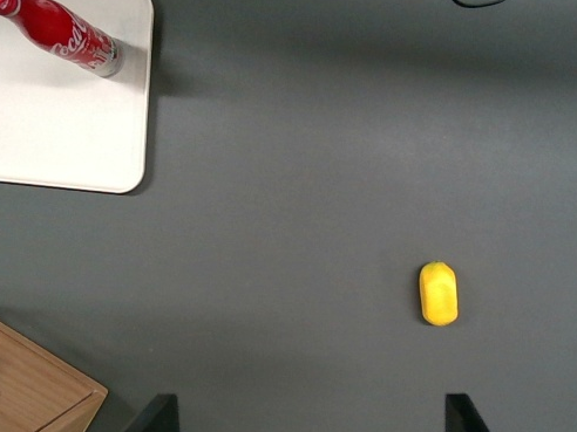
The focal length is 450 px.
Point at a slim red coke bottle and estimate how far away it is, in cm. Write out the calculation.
Location: (48, 25)
Endpoints: (36, 46), (60, 4)
Apparent size = √((60 - 36)² + (46 - 4)²) = 48 px
Physical size ≈ 5.0 cm
Depth = focal length × physical size / apparent size = 450 × 5.0 / 48 = 46.9 cm
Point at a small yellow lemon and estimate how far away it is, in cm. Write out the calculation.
Location: (438, 293)
Endpoints: (438, 261), (438, 326)
Apparent size = 326 - 261 = 65 px
Physical size ≈ 8.2 cm
Depth = focal length × physical size / apparent size = 450 × 8.2 / 65 = 56.8 cm
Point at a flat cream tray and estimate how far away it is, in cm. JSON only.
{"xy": [60, 142], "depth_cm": 59.5}
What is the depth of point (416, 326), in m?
0.61
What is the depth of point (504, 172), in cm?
59.0
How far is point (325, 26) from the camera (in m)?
0.57
